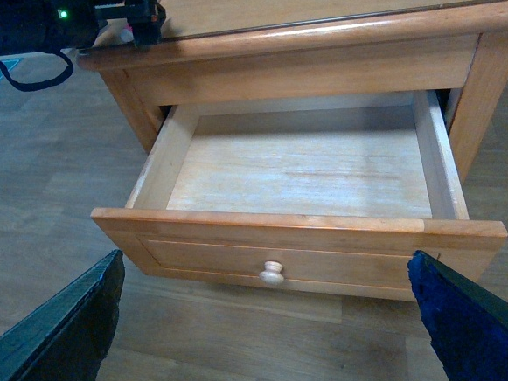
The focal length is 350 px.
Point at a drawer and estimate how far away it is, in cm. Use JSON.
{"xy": [329, 187], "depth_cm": 43.6}
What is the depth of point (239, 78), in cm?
40.0
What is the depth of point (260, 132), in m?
0.524
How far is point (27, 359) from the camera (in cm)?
6.0
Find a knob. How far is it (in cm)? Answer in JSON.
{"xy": [270, 276], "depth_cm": 34.0}
